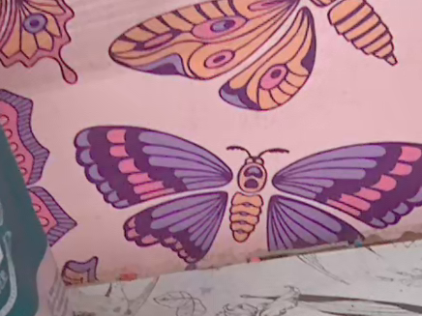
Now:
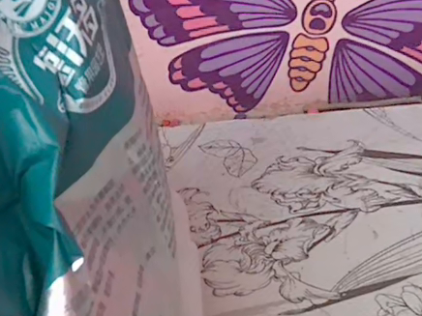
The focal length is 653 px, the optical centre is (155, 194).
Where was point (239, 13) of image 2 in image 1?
[183, 177]
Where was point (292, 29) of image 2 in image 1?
[230, 189]
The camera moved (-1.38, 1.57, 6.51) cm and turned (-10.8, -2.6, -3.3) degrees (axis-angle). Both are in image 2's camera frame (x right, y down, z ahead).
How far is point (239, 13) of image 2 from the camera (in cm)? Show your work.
In image 1: (183, 177)
Lens distortion: small, but non-square pixels can throw off triangulation
Depth by eye ~ 60.7 cm
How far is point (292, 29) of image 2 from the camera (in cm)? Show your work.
In image 1: (230, 189)
Lens distortion: small, but non-square pixels can throw off triangulation
Depth by eye ~ 60.5 cm
